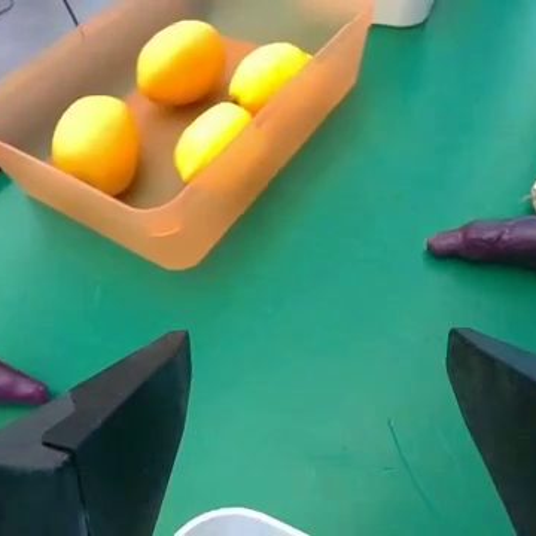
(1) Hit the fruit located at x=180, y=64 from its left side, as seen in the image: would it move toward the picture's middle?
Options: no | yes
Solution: yes
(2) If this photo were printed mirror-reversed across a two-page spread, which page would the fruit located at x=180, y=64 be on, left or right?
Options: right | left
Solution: right
